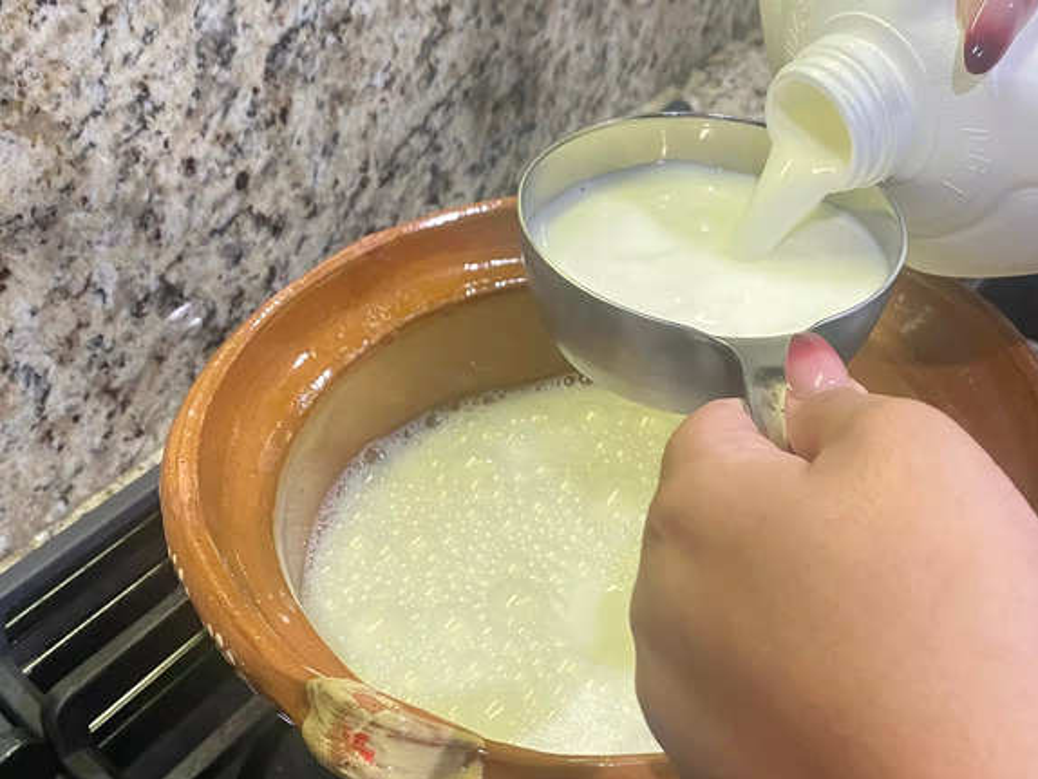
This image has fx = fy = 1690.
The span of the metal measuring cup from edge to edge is 4.1 inches.
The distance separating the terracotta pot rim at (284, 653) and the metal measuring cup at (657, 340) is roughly 5.0 inches.
